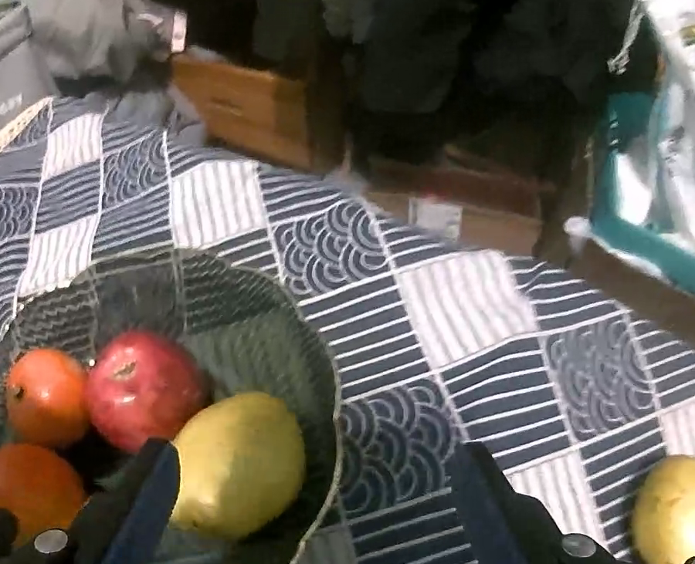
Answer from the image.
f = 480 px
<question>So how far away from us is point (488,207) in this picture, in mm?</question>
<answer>Around 677 millimeters.</answer>
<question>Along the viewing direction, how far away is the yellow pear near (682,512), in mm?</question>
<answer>Around 181 millimeters.</answer>
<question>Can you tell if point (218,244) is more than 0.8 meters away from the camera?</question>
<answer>No.</answer>
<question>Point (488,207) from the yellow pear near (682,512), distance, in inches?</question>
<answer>Around 21.5 inches.</answer>
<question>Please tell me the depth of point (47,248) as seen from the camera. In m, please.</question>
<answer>Around 0.356 meters.</answer>
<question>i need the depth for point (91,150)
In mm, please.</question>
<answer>Around 408 millimeters.</answer>
